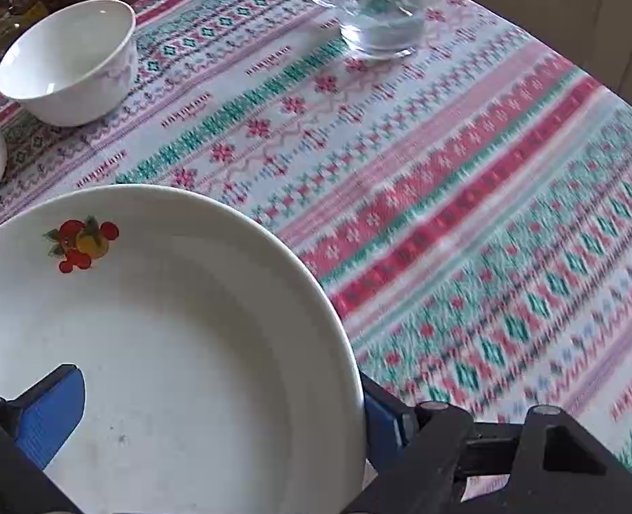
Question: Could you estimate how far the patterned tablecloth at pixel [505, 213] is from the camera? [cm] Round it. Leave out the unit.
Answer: 27

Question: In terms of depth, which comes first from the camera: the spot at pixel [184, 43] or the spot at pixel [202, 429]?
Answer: spot at pixel [202, 429]

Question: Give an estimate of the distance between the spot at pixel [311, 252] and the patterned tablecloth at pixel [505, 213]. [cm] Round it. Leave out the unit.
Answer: 11

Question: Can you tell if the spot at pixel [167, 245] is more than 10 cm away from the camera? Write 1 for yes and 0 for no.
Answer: 1

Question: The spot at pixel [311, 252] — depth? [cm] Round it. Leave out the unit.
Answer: 27

